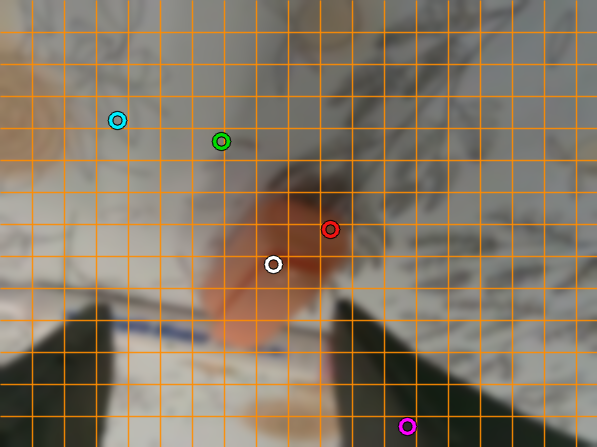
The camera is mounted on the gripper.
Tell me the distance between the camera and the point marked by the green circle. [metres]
0.143 meters
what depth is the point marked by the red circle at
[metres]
0.151 meters
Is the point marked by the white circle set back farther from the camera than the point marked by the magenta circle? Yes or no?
yes
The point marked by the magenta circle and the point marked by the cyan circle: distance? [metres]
0.086 meters
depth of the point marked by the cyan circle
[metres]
0.139 meters
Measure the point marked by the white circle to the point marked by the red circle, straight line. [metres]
0.014 meters
